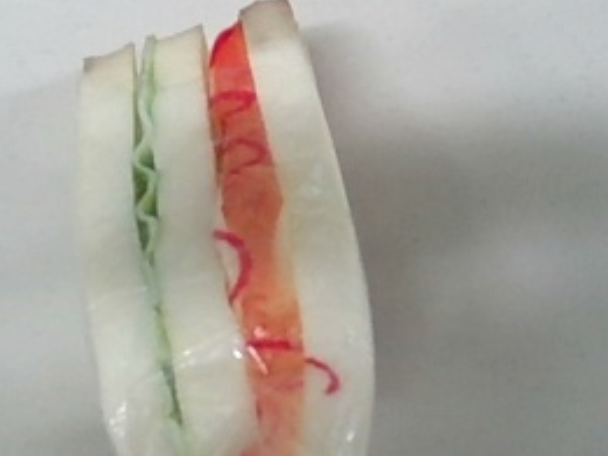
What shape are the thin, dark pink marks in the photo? Thin curved squiggles
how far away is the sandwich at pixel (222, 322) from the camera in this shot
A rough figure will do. 15 centimetres.
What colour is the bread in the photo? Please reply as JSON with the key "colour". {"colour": "white"}
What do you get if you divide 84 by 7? Dividing 84 by 7 gives 12.
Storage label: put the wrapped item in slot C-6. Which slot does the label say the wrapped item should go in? Slot C-6
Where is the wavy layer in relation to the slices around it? The wavy layer is between two of the slices.
